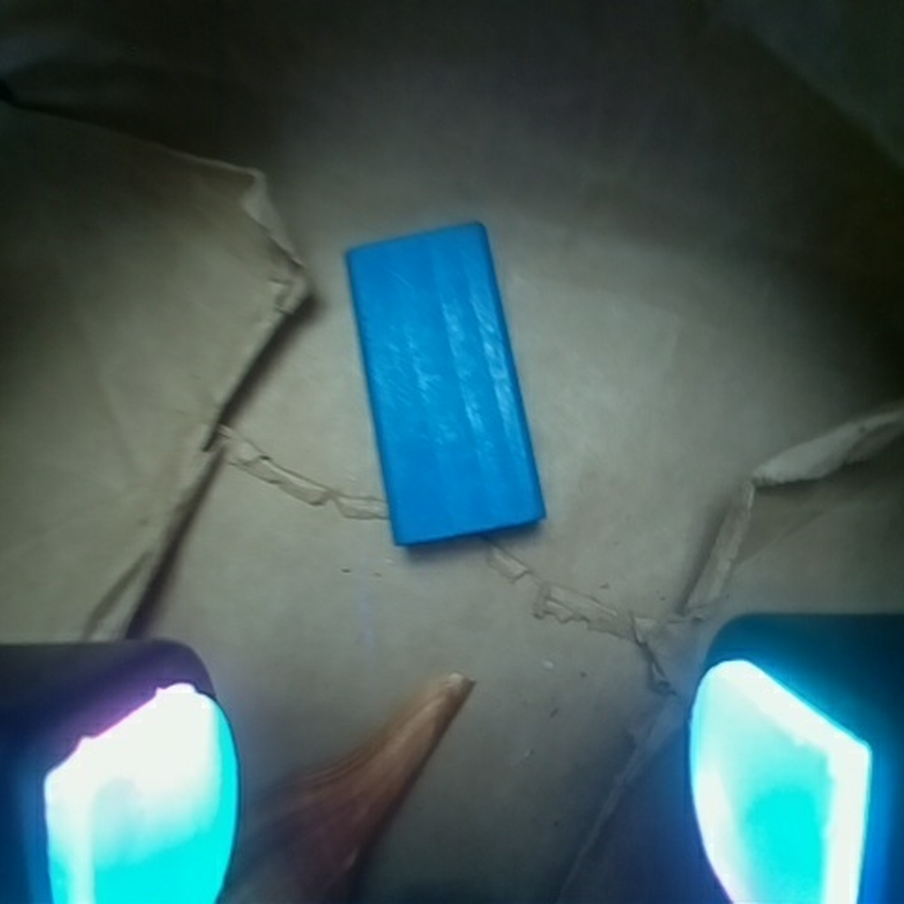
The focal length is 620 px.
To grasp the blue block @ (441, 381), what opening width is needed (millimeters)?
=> Looks like 29 millimeters.
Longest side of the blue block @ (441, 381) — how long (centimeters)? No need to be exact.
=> It's about 6 centimeters long.
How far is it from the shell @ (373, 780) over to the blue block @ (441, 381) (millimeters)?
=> Roughly 80 millimeters in a straight line.
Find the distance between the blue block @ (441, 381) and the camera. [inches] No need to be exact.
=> The depth is 5 inches.
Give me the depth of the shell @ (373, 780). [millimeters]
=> It's 122 millimeters away.
